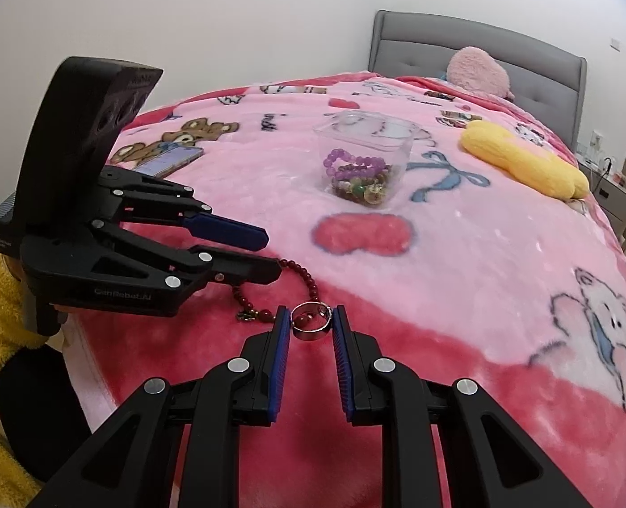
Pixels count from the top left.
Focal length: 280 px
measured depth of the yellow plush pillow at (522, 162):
35.4 cm.
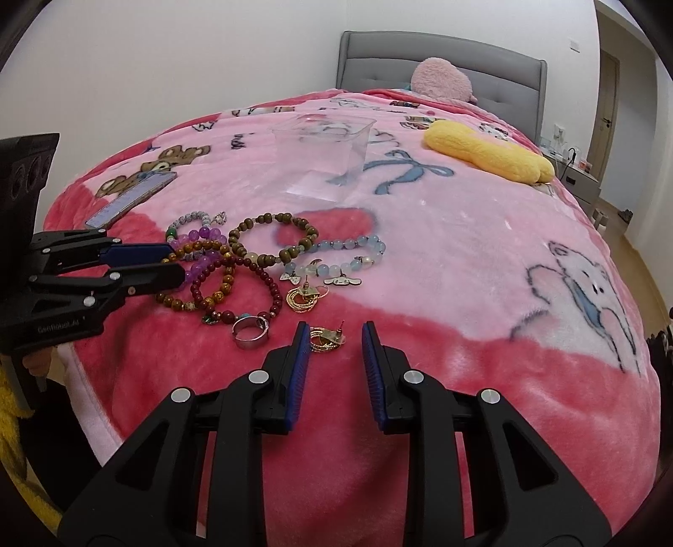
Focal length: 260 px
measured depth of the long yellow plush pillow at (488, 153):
37.8 cm.
